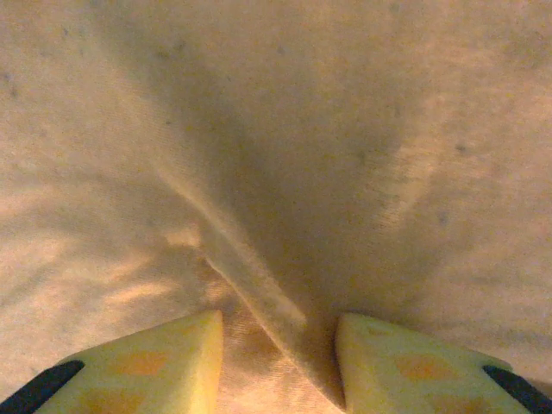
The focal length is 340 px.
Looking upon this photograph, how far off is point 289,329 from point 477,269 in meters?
0.050

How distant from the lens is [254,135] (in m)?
0.086

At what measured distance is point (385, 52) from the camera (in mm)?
77

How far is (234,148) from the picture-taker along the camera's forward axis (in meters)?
0.088

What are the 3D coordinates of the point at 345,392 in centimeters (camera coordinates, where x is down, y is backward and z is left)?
(4.9, -8.8, -1.8)

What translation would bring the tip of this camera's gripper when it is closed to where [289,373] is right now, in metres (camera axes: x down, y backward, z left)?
(0.013, -0.001, -0.003)

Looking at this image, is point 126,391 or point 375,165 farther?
point 375,165

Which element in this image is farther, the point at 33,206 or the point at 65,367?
the point at 33,206

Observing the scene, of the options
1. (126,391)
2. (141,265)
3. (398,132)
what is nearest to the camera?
(126,391)

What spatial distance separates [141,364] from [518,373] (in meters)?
0.090

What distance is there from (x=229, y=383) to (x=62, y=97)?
96 millimetres

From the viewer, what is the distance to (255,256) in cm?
8.9

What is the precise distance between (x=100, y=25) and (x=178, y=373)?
0.090 meters

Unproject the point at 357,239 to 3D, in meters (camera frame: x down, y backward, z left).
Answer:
(0.008, -0.085, -0.021)

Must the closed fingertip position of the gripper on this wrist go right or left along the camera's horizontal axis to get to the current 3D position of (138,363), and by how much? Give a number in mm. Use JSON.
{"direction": "left", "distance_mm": 28}

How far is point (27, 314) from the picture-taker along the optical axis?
11.2 centimetres

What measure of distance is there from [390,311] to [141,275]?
0.235 feet

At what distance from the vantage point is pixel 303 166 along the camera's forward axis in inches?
3.35

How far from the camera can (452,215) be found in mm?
80

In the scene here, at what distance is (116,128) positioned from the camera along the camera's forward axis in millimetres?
94

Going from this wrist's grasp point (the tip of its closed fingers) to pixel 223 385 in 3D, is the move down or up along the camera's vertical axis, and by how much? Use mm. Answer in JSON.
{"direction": "down", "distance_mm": 19}

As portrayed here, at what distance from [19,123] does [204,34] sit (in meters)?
0.064

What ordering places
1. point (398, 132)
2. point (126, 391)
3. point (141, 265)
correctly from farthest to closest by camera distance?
point (141, 265) > point (398, 132) > point (126, 391)

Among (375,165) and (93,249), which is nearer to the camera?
(375,165)

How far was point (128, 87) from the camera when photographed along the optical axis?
0.091 meters

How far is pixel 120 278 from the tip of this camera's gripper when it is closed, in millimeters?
51

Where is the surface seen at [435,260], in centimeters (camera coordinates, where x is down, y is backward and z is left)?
(1.3, -8.3, -4.0)
